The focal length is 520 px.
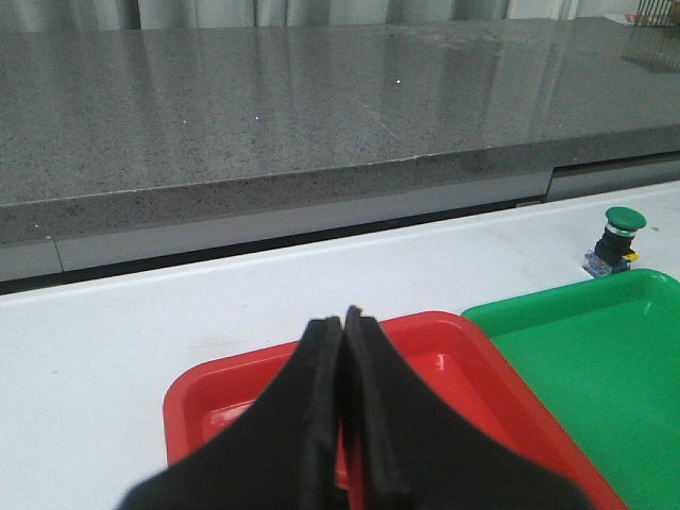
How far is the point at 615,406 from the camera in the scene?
0.427 m

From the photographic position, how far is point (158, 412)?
403 millimetres

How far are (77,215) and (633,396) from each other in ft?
1.676

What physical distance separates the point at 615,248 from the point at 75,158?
563 millimetres

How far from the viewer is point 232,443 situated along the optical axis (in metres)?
0.070

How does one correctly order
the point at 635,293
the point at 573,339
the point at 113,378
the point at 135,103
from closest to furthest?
the point at 113,378
the point at 573,339
the point at 635,293
the point at 135,103

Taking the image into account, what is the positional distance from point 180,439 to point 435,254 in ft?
1.129

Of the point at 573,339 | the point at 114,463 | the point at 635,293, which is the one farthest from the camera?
the point at 635,293

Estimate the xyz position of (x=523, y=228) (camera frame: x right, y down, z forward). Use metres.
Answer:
(0.226, -0.003, 0.649)

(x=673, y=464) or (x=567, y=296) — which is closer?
(x=673, y=464)

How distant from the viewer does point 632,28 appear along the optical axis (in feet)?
3.994

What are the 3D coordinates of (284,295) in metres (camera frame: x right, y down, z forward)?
(-0.057, 0.065, 0.523)

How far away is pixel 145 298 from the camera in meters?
0.511

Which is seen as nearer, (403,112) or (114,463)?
(114,463)

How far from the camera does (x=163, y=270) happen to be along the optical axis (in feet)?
1.796

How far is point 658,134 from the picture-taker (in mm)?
700

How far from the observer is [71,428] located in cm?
38.9

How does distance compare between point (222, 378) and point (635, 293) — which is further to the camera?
point (635, 293)

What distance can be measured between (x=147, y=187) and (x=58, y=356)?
166 mm

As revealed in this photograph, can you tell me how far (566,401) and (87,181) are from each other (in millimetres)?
471

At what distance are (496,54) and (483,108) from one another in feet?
0.994

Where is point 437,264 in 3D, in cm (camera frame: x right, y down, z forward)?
(10.7, 3.6, 57.8)

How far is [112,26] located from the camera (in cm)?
99.4
